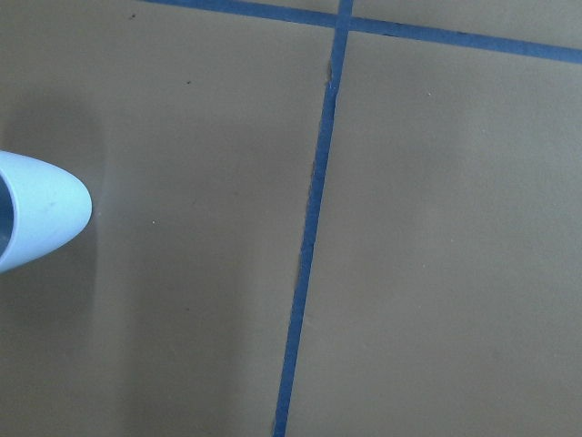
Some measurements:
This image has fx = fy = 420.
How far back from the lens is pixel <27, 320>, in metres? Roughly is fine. 0.34 metres
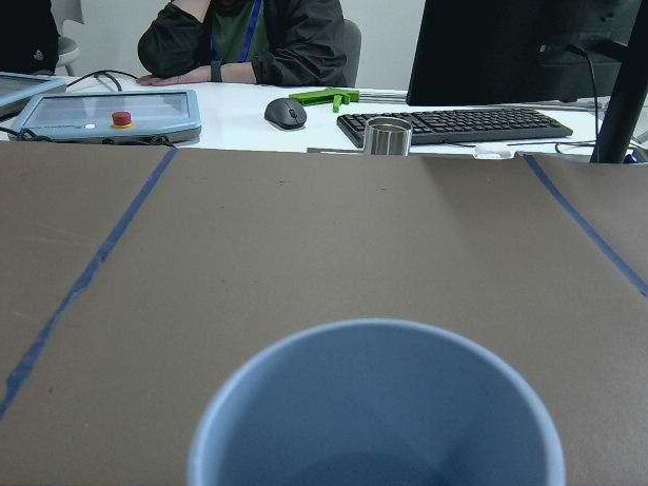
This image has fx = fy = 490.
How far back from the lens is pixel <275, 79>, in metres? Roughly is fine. 1.16 metres
